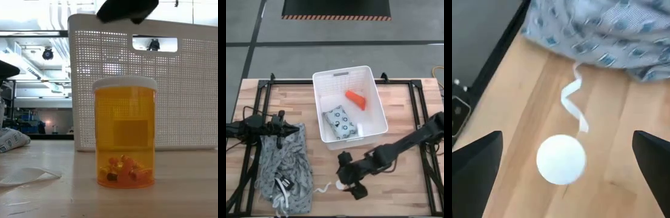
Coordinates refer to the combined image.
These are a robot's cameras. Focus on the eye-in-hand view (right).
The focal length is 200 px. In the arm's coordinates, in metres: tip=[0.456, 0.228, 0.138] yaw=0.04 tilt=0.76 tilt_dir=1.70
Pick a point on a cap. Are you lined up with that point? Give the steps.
Cap: pixel (560, 158)
Where the gripper would land, going straight down: (574, 165)
Error right in the picture ≈ -0.013 m
Error up in the picture ≈ 0.007 m
Picture right, in the arm's axes = (cos(yaw), sin(yaw)) = (cos(0.04), sin(0.04)) = (0.999, 0.040)
Picture up, in the arm's axes = (-sin(yaw), cos(yaw)) = (-0.040, 0.999)
Move = error right × picture right + error up × picture up = -0.013 × (0.999, 0.040) + 0.007 × (-0.040, 0.999) = (-0.013, 0.006) m
Goal = tip + move = (0.456, 0.228) + (-0.013, 0.006) = (0.443, 0.234) m
Distance to move = √((-0.013)² + 0.006²) = 0.014 m
Lined up (within 0.02 m)? 0.014 < 0.02, so yes
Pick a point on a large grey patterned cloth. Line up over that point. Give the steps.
Large grey patterned cloth: pixel (635, 36)
Where the gripper would land, going straight down: (574, 165)
Error right in the picture ≈ 0.078 m
Error up in the picture ≈ 0.146 m
Picture right, in the arm's axes = (cos(yaw), sin(yaw)) = (cos(0.04), sin(0.04)) = (0.999, 0.040)
Picture up, in the arm's axes = (-sin(yaw), cos(yaw)) = (-0.040, 0.999)
Move = error right × picture right + error up × picture up = 0.078 × (0.999, 0.040) + 0.146 × (-0.040, 0.999) = (0.072, 0.149) m
Goal = tip + move = (0.456, 0.228) + (0.072, 0.149) = (0.528, 0.377) m
Distance to move = √(0.072² + 0.149²) = 0.165 m
Lined up to begin with (within 0.02 m)? 0.165 ≥ 0.02, so no
